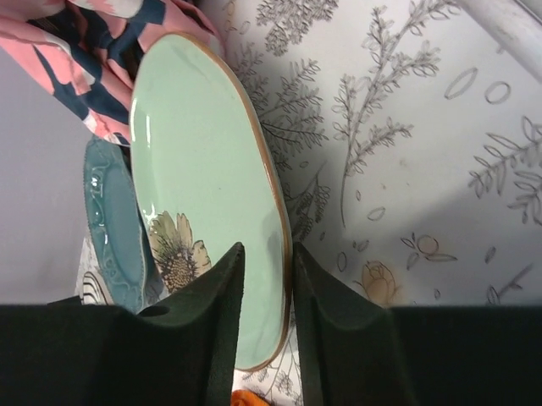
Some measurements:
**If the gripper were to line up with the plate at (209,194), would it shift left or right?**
left

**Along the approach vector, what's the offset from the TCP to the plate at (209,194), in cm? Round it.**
6 cm

